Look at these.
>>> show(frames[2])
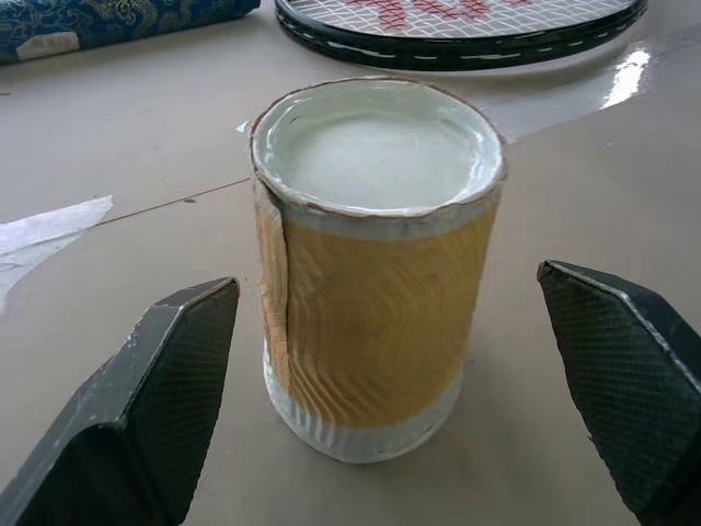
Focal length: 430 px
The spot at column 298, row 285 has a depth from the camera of 3.4 in.
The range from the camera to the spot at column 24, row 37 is 10.0 in.
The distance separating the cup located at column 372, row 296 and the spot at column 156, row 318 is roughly 1.5 in.
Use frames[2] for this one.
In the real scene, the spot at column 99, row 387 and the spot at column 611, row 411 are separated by 3.2 in, point to point.
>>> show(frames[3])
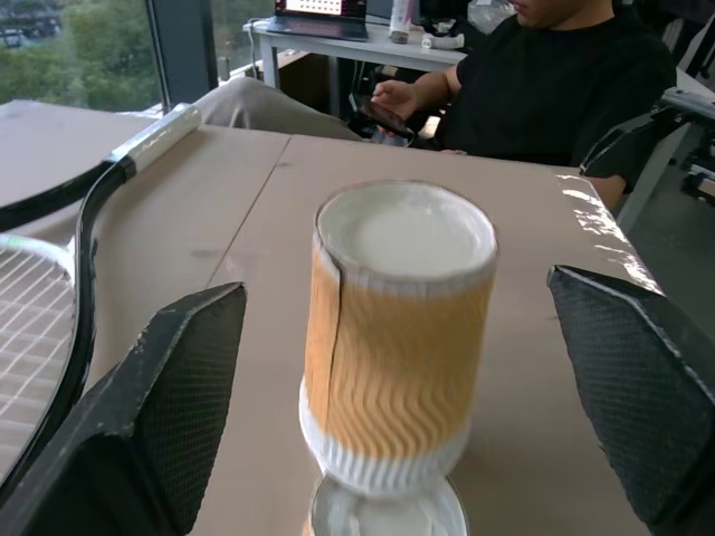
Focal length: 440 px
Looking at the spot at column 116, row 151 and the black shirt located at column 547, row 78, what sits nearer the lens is the spot at column 116, row 151.
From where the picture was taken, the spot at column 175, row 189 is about 17.2 in away.
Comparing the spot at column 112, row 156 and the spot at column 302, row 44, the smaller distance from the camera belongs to the spot at column 112, row 156.
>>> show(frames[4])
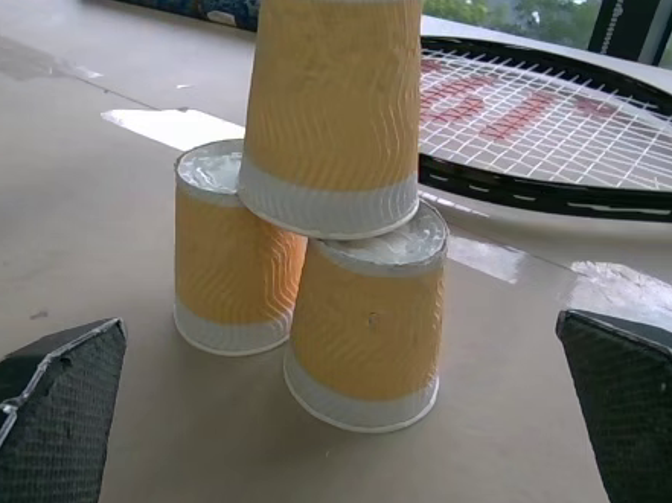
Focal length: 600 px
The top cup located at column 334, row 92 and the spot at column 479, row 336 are 6.1 in apart.
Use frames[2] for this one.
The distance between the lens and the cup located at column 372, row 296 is 3.3 in.
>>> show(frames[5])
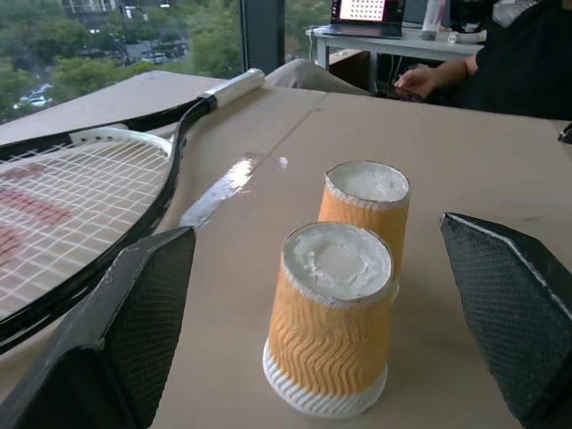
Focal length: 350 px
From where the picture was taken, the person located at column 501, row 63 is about 33.4 in away.
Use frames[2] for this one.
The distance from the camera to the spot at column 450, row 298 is 3.6 in.
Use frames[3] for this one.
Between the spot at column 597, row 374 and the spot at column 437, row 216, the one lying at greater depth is the spot at column 437, row 216.
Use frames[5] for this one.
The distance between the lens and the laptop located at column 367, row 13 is 54.5 in.
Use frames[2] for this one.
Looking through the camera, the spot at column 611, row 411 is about 2.8 in away.
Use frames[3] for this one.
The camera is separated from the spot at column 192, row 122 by 21.2 in.
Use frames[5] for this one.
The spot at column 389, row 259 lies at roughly 6.0 in from the camera.
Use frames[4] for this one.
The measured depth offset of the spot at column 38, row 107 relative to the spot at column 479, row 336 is 6.3 in.
